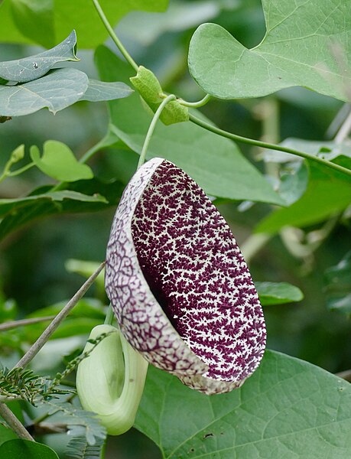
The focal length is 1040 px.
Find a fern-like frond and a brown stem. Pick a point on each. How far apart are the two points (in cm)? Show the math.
Fern-like frond: at (84, 449), depth ≈ 33.1 cm
Brown stem: at (57, 320), depth ≈ 33.1 cm
Difference in the image plane ≈ 4.2 cm
Depth difference = 33.1 − 33.1 = 0.0 cm
Total distance = √(difference in the image plane² + depth difference²) = √(4.2² + 0.0²) = 4.2 cm
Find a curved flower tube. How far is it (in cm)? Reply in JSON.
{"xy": [183, 281], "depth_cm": 36.9}
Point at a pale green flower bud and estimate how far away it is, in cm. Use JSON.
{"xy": [112, 380], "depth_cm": 33.2}
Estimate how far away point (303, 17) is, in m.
0.390
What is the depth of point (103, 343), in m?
0.336
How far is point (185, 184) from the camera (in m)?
0.366
